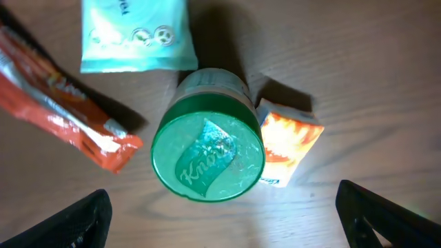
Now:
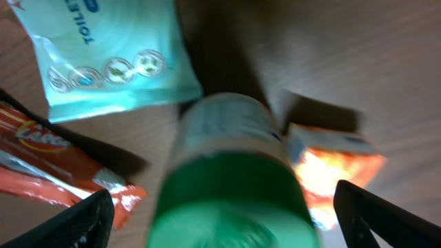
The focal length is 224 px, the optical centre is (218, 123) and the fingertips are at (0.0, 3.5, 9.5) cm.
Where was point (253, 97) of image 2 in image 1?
[236, 74]
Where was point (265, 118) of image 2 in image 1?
[241, 87]
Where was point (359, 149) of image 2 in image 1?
[307, 120]
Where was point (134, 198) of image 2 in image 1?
[132, 146]
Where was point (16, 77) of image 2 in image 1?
[54, 36]
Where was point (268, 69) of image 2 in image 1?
[248, 55]
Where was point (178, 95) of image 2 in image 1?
[180, 64]
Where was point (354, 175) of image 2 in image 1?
[302, 137]
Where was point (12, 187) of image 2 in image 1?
[41, 122]
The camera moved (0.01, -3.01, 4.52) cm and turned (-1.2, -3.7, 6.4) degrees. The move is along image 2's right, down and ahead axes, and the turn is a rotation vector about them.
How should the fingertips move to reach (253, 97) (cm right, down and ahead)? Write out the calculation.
Match in image 1: (236, 74)
Lens distortion: small
Without the rotation = (236, 74) rotated by (1.2, 3.7, -6.4) degrees = (245, 66)
Disparity in y = 66 - 97 = -31 px
Pixels from centre = 66 - 123 = -57 px
Depth = (focal length · move down - pixels from centre · move ahead) / disparity = (224 · (-3.01) - (-57) · 4.52) / (-31) = (-674.24 - (-257.64)) / (-31) = -416.6 / (-31) = 13.4 cm
Right of the camera = (x - centre x) · depth / focal length = (253 - 218) · 13.4 / 224 = 2.1 cm
Down from the camera = (y - centre y) · depth / focal length = (97 - 123) · 13.4 / 224 = -1.6 cm
From the fingertips = (right, down, depth) - fingertips = (2.1, -1.6, 13.4) - (0.0, 3.5, 9.5) = (2.1, -5.1, 3.9) cm
Would the fingertips close on that exact spot? no
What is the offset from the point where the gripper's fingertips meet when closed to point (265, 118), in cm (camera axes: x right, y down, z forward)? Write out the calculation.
Match in image 1: (241, 87)
Lens distortion: small
Without the rotation = (241, 87) rotated by (1.2, 3.7, -6.4) degrees = (251, 79)
Disparity in y = 79 - 118 = -39 px
Pixels from centre = 79 - 123 = -44 px
Depth = (focal length · move down - pixels from centre · move ahead) / disparity = (224 · (-3.01) - (-44) · 4.52) / (-39) = (-674.24 - (-198.88)) / (-39) = -475.36 / (-39) = 12.2 cm
Right of the camera = (x - centre x) · depth / focal length = (265 - 218) · 12.2 / 224 = 2.6 cm
Down from the camera = (y - centre y) · depth / focal length = (118 - 123) · 12.2 / 224 = -0.3 cm
From the fingertips = (right, down, depth) - fingertips = (2.6, -0.3, 12.2) - (0.0, 3.5, 9.5) = (2.6, -3.8, 2.7) cm
Would the fingertips close on that exact spot? no
